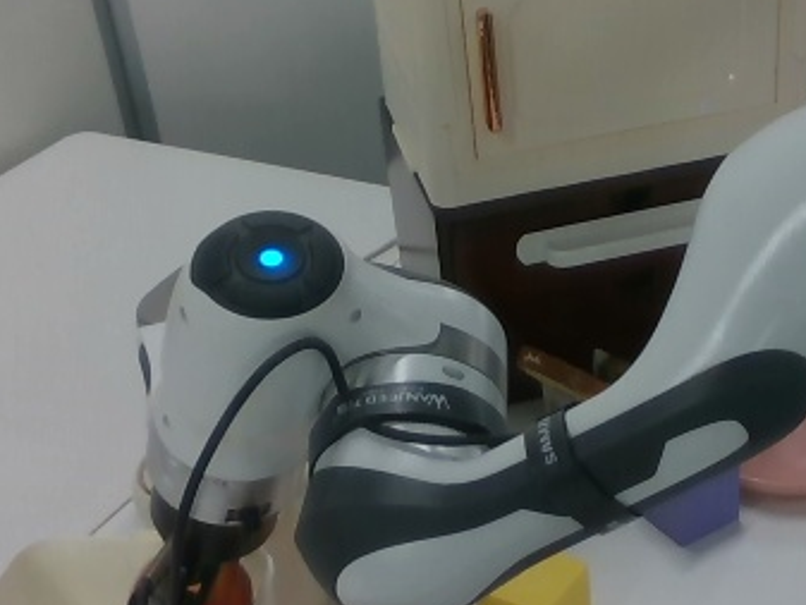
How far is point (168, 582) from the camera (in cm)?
83.9
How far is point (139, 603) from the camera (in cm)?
82.8
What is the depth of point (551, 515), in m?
0.647
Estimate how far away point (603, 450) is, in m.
0.625
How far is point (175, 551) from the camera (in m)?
0.829
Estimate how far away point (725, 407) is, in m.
0.612
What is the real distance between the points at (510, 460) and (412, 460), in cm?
5.1
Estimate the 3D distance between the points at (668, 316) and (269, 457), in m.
0.236
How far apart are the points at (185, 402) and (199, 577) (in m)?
0.187
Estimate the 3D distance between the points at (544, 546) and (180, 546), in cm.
25.6
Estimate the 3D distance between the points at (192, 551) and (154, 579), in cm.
6.2
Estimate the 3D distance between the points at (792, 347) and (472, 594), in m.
0.190
